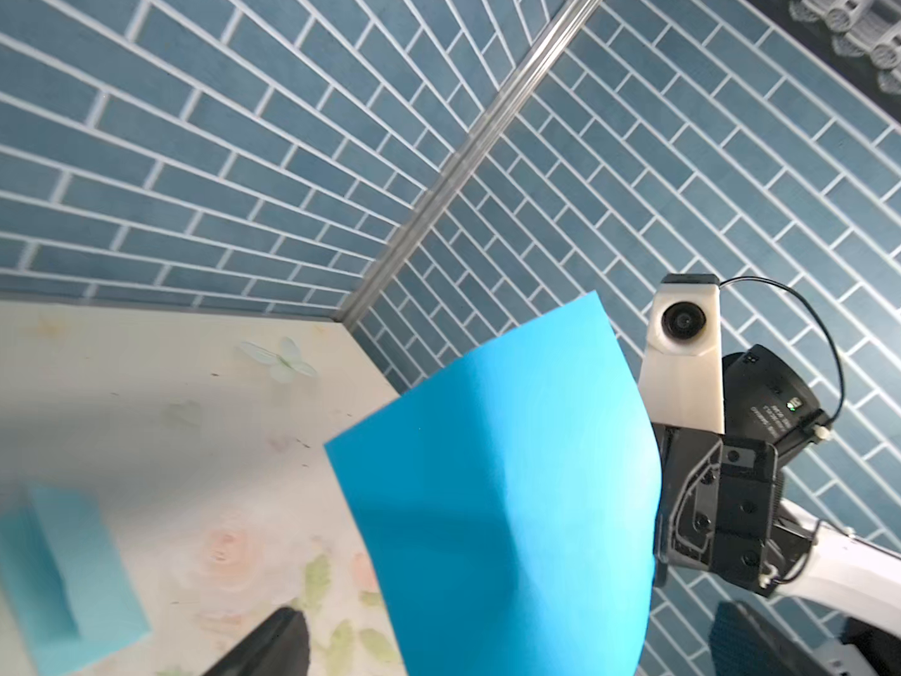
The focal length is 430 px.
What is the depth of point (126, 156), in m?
0.42
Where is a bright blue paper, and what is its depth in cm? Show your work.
Pixel: (53, 554)
Edge pixels: (28, 498), (97, 660)
Apparent size = sqrt((97 - 28)**2 + (660 - 498)**2) = 176 px
True size ~ 12.7 cm
Distance = focal length * true size / apparent size = 430 * 12.7 / 176 = 31.0 cm
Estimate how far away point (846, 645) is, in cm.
41.0
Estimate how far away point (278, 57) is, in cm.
45.4
